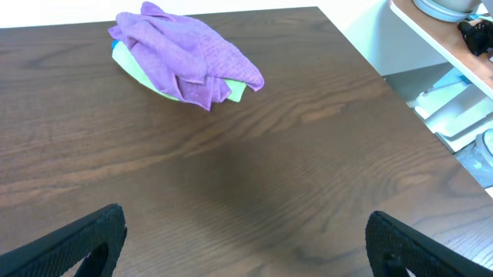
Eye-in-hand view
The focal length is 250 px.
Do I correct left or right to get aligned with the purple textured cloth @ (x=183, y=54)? Left
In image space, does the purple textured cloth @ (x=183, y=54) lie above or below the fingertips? Above
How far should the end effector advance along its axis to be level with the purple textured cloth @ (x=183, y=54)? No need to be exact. Roughly 12 inches
